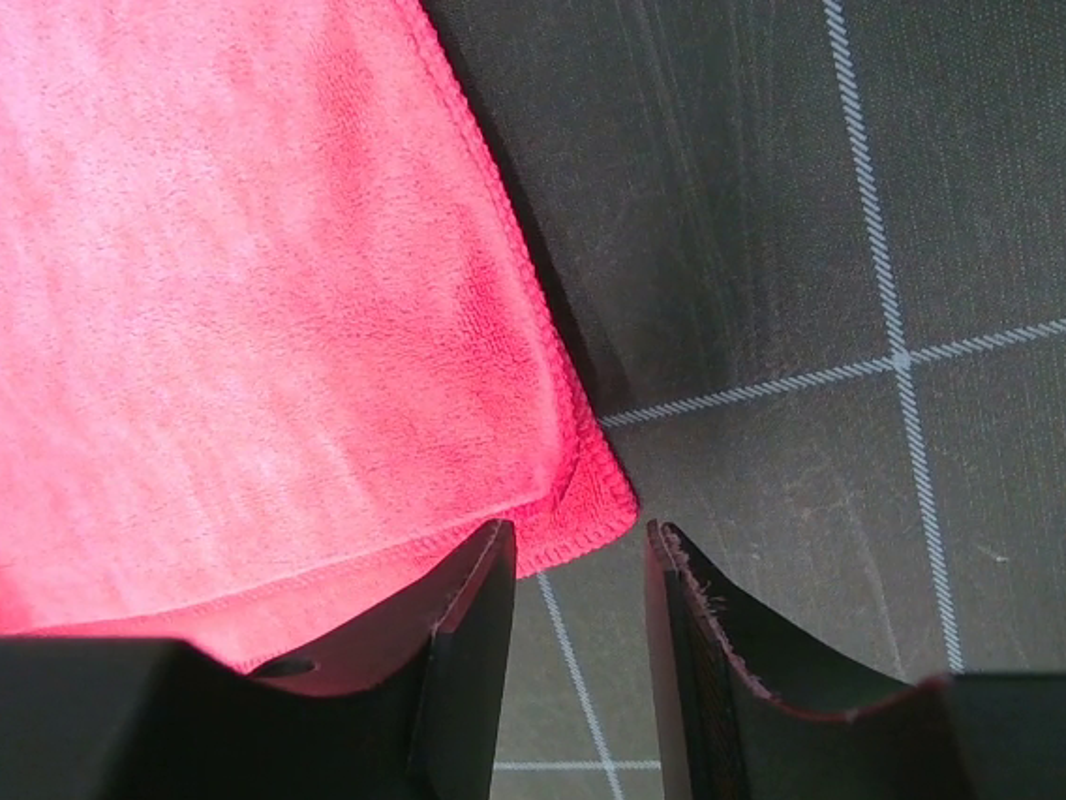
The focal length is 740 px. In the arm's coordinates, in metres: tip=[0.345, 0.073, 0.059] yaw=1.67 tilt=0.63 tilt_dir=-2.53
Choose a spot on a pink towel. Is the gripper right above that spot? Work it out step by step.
Pink towel: pixel (276, 357)
Where the gripper would land: (639, 465)
Offset right in the picture ≈ -0.107 m
Offset up in the picture ≈ 0.022 m
Picture right, in the arm's axes = (cos(yaw), sin(yaw)) = (cos(1.67), sin(1.67)) = (-0.099, 0.995)
Picture up, in the arm's axes = (-sin(yaw), cos(yaw)) = (-0.995, -0.099)
Move = offset right · picture right + offset up · picture up = -0.107 · (-0.099, 0.995) + 0.022 · (-0.995, -0.099) = (-0.011, -0.109) m
Target = tip + move = (0.345, 0.073) + (-0.011, -0.109) = (0.334, -0.036) m
Length of the move = √((-0.011)² + (-0.109)²) = 0.110 m
Lined up (within 0.02 m)? 0.110 ≥ 0.02, so no
